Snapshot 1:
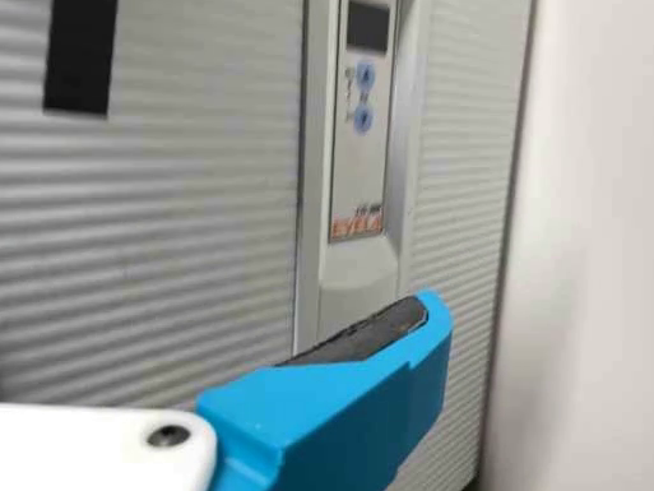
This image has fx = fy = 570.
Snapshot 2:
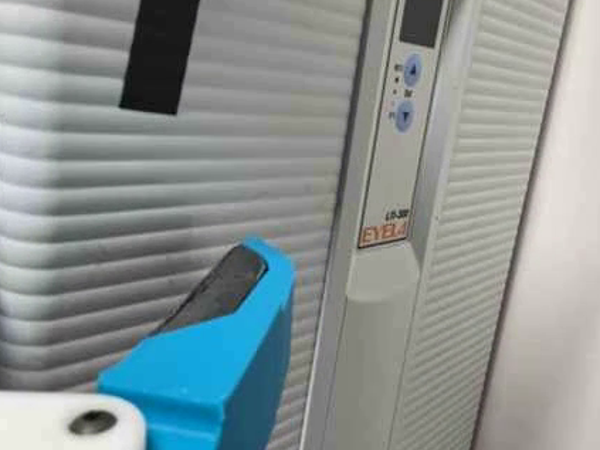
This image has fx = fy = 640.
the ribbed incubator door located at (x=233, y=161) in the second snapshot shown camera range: 17.2 cm
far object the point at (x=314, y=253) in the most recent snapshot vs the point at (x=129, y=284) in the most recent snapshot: the point at (x=314, y=253) in the most recent snapshot
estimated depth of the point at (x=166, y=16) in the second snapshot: 14.5 cm
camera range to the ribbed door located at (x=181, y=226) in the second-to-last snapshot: 17.7 cm
